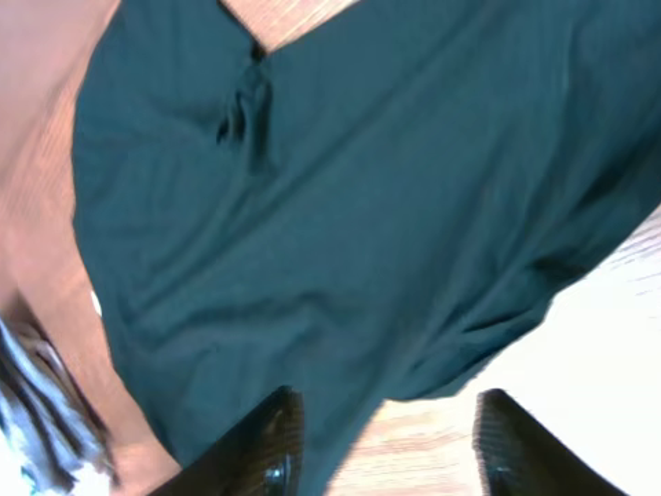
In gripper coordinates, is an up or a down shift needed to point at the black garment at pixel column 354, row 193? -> You'd move down.
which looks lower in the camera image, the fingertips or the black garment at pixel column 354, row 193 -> The fingertips are lower in the camera image.
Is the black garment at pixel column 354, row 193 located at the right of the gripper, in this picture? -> No
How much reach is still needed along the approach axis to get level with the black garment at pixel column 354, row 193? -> Something like 246 millimetres.
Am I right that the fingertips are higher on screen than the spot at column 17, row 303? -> No.
